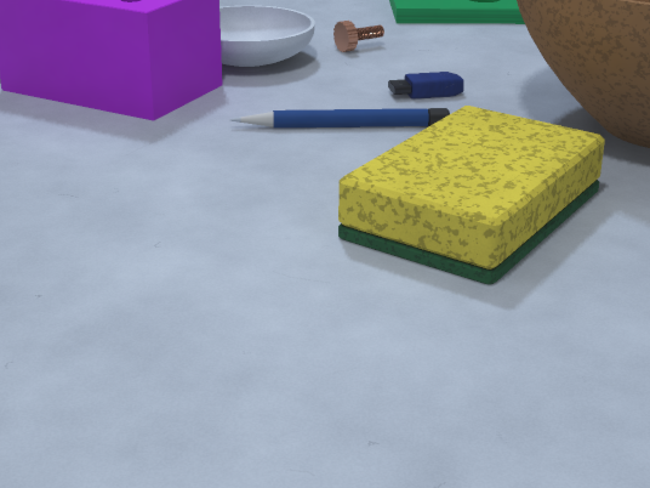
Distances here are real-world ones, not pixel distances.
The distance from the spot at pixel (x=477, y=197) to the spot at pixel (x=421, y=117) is 147 millimeters.
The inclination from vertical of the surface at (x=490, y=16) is 0 degrees.
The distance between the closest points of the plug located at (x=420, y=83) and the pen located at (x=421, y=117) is 35 millimeters.
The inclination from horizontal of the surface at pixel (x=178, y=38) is 90 degrees.
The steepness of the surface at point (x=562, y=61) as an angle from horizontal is 57 degrees.
